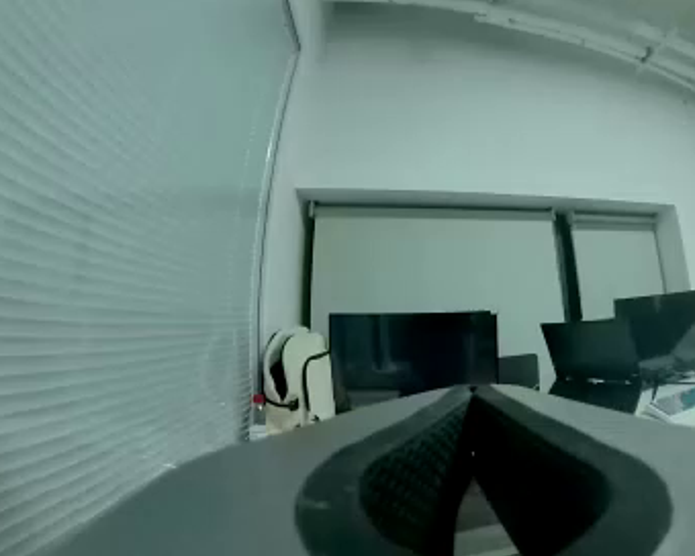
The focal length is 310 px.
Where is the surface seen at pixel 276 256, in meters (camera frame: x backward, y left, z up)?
(-1.274, 0.278, 0.081)

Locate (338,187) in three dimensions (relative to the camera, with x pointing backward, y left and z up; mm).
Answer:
(-1430, 55, 416)

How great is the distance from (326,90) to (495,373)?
1.597 metres

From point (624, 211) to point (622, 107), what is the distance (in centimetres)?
74.9

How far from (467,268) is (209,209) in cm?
113.4

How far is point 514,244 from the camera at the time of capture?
55.84 inches

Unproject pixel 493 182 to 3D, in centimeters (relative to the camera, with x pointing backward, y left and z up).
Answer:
(-132.9, -68.9, 46.4)

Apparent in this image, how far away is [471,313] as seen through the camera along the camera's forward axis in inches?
42.46

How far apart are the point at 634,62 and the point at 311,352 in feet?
8.167

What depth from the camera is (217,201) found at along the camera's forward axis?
0.885 m

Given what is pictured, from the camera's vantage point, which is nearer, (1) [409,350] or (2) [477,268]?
(1) [409,350]

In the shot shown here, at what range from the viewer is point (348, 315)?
115.8cm

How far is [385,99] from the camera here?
4.838 ft

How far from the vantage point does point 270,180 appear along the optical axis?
1198 mm

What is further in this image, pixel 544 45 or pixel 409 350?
pixel 544 45

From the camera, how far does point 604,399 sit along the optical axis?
761 millimetres

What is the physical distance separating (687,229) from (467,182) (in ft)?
4.928

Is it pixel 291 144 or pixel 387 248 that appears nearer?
pixel 291 144

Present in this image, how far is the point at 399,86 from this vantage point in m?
1.477

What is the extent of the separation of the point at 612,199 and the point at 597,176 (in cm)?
15.6

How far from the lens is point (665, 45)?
878 millimetres
